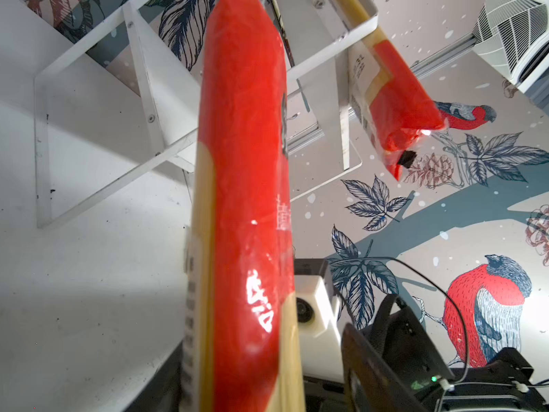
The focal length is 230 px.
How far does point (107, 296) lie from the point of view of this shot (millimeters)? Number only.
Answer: 271
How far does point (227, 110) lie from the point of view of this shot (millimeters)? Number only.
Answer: 76
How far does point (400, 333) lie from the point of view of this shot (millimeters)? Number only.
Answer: 213
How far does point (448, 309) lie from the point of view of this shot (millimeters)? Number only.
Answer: 658
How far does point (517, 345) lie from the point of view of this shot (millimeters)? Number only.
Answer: 598
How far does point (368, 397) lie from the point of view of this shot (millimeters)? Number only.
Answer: 71
